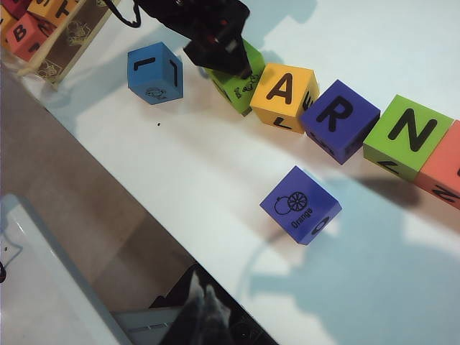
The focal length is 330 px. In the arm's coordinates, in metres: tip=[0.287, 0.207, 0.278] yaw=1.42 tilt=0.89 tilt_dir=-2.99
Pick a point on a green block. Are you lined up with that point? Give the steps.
Green block: at (237, 90)
Spot straight below the gripper: (318, 279)
Offset right in the image: about -0.068 m
Offset up in the image: about 0.195 m
Image right, in the arm's axes = (cos(yaw), sin(yaw)) = (cos(1.42), sin(1.42)) = (0.150, 0.989)
Image up, in the arm's axes = (-sin(yaw), cos(yaw)) = (-0.989, 0.150)
Move = offset right * image right + offset up * image up = -0.068 * (0.150, 0.989) + 0.195 * (-0.989, 0.150) = (-0.203, -0.038) m
New position = tip + move = (0.287, 0.207) + (-0.203, -0.038) = (0.084, 0.169) m
Distance to move = sqrt((-0.203)^2 + (-0.038)^2) = 0.207 m
Lined up (within 0.02 m)? 0.207 >= 0.02, so no
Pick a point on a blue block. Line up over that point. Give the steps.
Blue block: at (155, 77)
Spot straight below the gripper: (318, 279)
Offset right in the image: about -0.175 m
Offset up in the image: about 0.231 m
Image right, in the arm's axes = (cos(yaw), sin(yaw)) = (cos(1.42), sin(1.42)) = (0.150, 0.989)
Image up, in the arm's axes = (-sin(yaw), cos(yaw)) = (-0.989, 0.150)
Move = offset right * image right + offset up * image up = -0.175 * (0.150, 0.989) + 0.231 * (-0.989, 0.150) = (-0.255, -0.138) m
New position = tip + move = (0.287, 0.207) + (-0.255, -0.138) = (0.032, 0.069) m
Distance to move = sqrt((-0.255)^2 + (-0.138)^2) = 0.290 m
Lined up already (within 0.02 m)? 0.290 >= 0.02, so no
